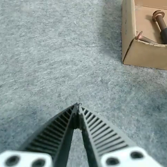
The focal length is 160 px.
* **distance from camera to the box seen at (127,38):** 21.0 cm
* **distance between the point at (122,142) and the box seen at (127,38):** 16.0 cm
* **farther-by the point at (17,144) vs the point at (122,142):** 7.9 cm
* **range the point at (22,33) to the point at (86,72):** 12.1 cm
